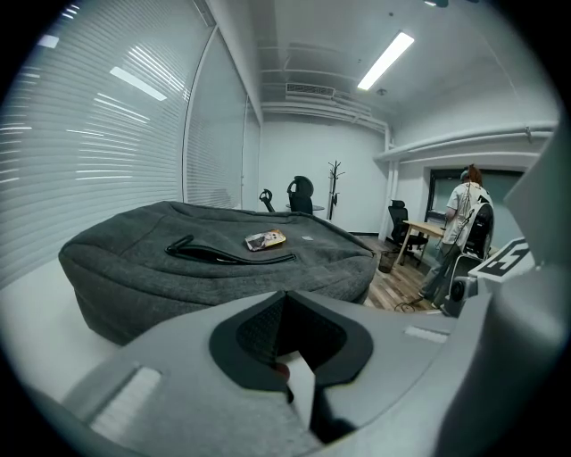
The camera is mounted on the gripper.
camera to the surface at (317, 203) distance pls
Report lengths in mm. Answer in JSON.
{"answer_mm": 2959}
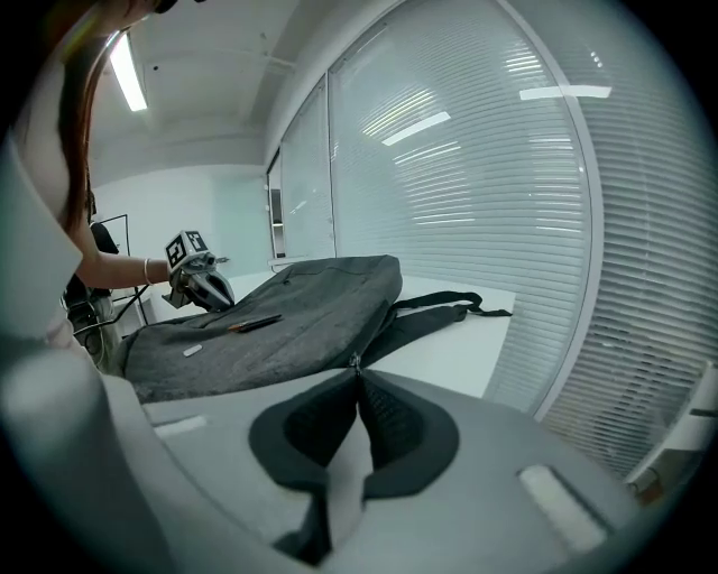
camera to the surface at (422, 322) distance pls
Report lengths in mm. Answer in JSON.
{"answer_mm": 239}
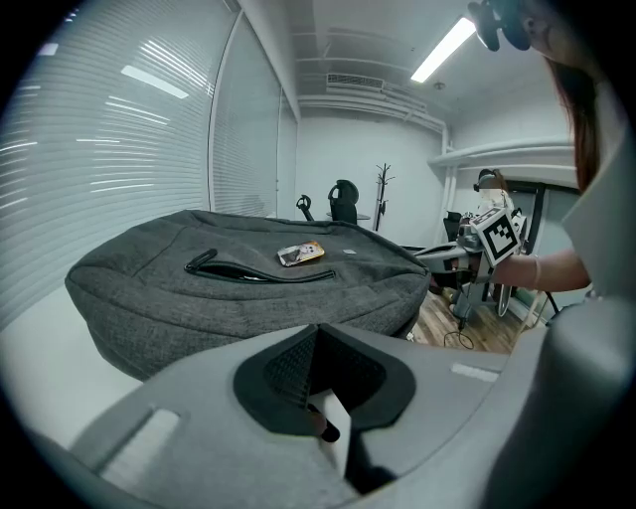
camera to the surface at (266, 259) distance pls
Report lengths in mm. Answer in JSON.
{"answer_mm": 210}
